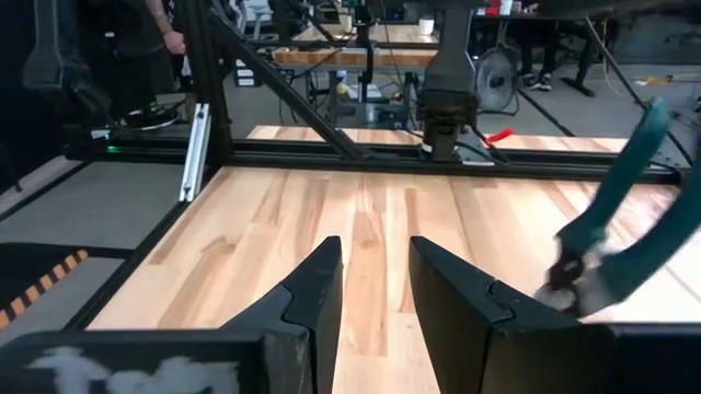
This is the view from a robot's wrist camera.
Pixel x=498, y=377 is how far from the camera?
It's about 6 cm away.

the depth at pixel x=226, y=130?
Its depth is about 57 cm.

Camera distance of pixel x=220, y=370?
Looks like 4 cm.

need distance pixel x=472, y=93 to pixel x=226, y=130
Just about 38 cm.

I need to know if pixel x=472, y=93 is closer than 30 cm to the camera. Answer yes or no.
no

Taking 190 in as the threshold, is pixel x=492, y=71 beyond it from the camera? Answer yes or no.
no

